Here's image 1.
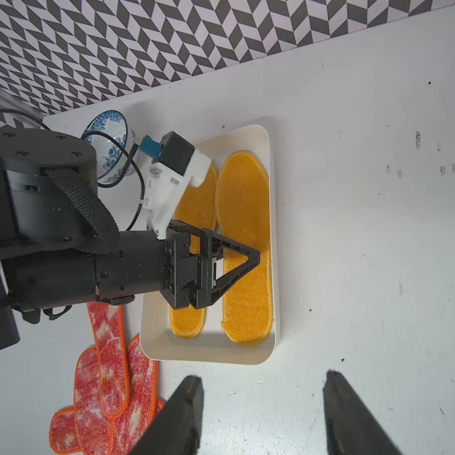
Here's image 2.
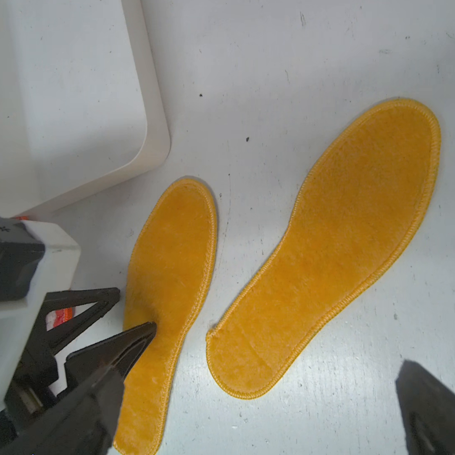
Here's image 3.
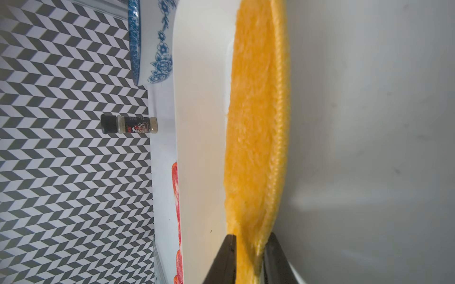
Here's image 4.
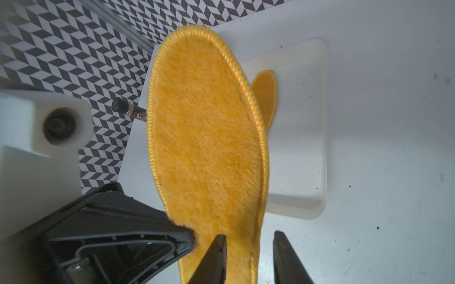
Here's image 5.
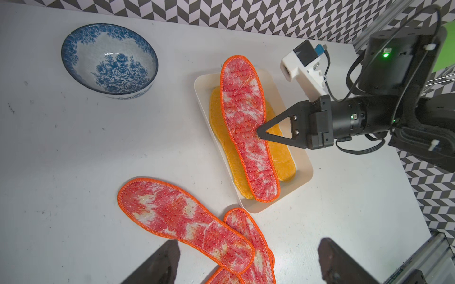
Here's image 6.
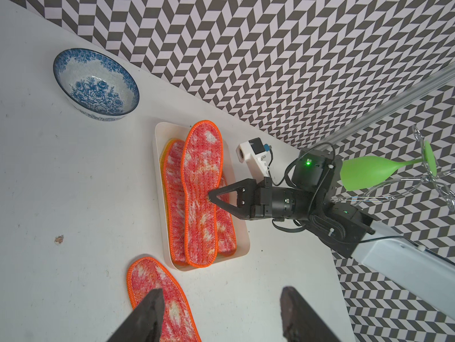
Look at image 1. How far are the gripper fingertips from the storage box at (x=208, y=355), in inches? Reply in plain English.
The storage box at (x=208, y=355) is 8.7 inches away.
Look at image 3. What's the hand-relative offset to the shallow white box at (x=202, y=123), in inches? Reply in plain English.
1.1 inches left, 1.9 inches up and 2.2 inches forward, relative to the hand.
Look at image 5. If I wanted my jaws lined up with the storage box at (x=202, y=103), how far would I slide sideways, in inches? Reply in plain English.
Best guess: 3.1 inches left.
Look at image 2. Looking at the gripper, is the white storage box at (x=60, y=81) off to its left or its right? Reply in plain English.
Left, that's it.
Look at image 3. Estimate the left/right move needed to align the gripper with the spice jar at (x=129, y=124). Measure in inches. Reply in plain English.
Maybe 9.8 inches left.
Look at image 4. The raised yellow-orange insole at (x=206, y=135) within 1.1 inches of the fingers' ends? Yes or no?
No
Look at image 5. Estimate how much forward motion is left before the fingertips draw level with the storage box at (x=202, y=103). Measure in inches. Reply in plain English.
Estimated 11.6 inches.
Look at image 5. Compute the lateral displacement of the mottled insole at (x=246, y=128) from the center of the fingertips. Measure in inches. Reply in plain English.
That's 0.6 inches right.
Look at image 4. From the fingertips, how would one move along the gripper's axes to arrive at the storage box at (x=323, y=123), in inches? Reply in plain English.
Roughly 5.6 inches right, 0.1 inches up and 7.8 inches forward.
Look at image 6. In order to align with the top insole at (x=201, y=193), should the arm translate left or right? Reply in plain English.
The top insole at (x=201, y=193)? left.
